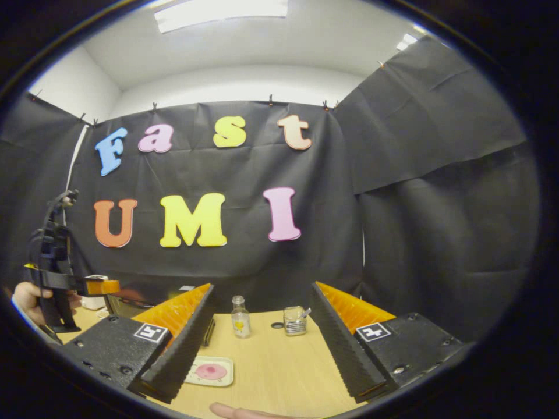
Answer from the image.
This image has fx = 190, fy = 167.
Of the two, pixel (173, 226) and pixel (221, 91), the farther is pixel (221, 91).
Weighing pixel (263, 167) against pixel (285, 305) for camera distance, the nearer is pixel (285, 305).
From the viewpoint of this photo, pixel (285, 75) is 147.4 cm away.
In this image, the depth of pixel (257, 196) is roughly 97.7 cm.
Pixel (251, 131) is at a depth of 106.5 cm.
